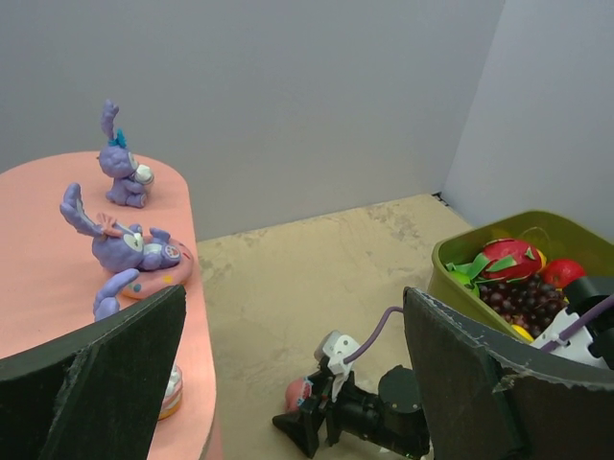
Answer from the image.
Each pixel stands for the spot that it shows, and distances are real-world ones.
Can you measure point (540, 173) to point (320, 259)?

Straight line: 22.0 inches.

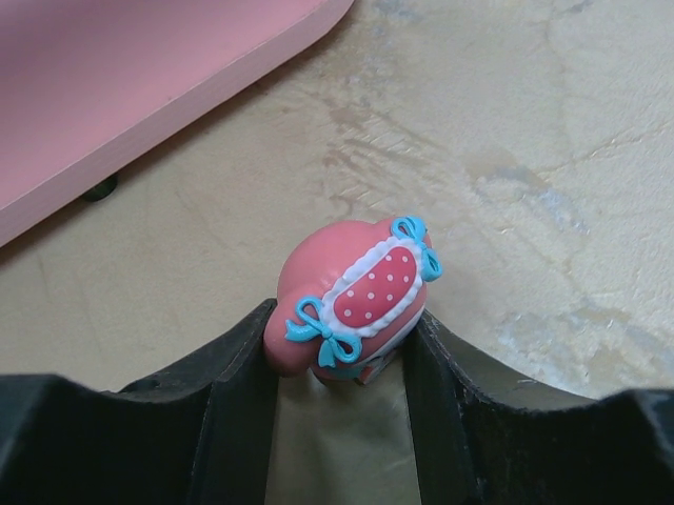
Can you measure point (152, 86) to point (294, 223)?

Straight line: 3.8 inches.

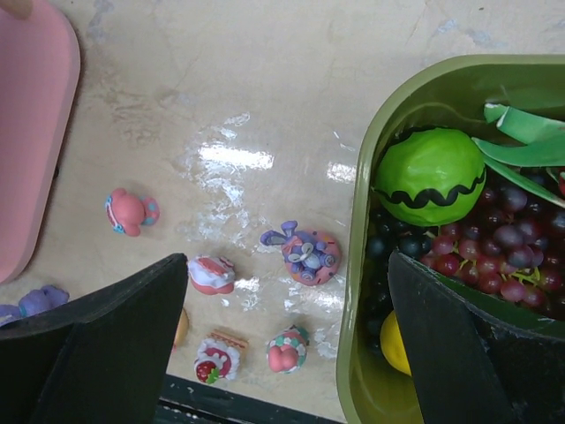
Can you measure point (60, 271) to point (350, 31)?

Straight line: 18.9 inches.

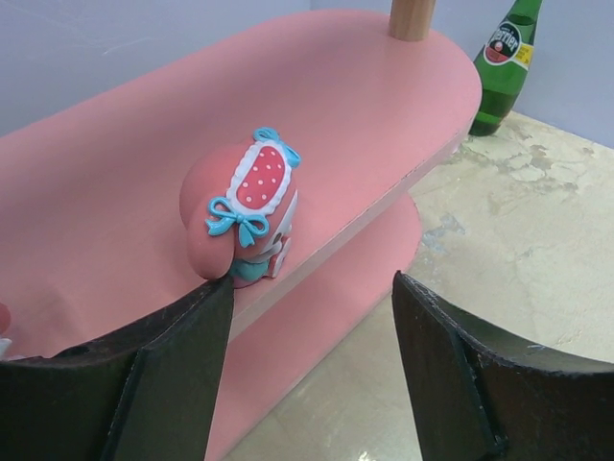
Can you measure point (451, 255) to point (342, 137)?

Straight line: 9.4 inches.

